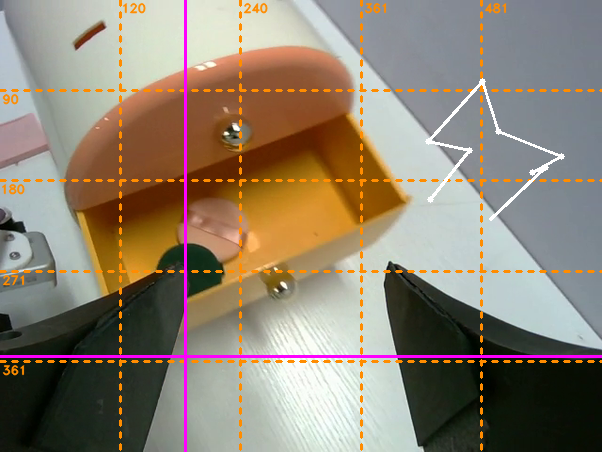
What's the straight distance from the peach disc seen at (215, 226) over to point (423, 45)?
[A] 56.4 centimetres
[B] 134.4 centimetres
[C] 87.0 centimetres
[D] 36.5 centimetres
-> D
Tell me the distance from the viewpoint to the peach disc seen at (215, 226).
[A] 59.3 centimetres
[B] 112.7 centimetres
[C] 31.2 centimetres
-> C
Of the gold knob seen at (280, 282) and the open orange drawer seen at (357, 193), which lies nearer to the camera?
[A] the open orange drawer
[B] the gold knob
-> B
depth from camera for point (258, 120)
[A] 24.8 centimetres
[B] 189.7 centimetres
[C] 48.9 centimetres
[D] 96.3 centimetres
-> A
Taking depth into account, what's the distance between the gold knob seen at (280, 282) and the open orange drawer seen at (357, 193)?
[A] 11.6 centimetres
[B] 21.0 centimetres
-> A
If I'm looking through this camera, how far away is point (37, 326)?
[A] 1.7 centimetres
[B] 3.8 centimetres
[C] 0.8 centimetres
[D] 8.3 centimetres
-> D
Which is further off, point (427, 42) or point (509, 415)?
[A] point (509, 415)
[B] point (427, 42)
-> B
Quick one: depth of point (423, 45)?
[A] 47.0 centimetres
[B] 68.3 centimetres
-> A
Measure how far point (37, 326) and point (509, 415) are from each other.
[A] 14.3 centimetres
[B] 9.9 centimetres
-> B
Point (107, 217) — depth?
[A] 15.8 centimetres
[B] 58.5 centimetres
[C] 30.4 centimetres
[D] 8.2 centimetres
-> C
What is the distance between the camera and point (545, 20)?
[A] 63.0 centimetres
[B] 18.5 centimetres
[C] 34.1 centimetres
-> C
